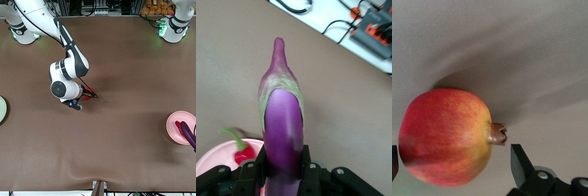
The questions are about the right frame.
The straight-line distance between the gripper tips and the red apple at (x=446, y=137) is 0.041 meters.
